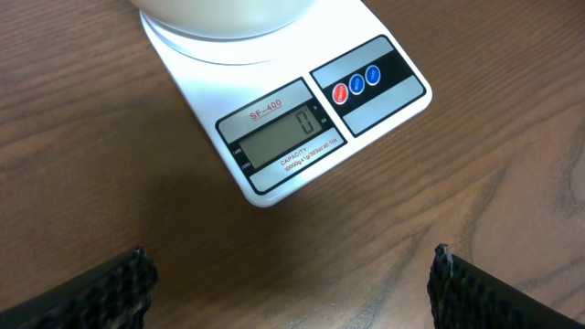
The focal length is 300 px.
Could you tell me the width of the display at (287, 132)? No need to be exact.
2 cm
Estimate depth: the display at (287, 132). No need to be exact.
19 cm
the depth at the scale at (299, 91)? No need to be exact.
20 cm
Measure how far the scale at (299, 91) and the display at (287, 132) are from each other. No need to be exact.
3 cm
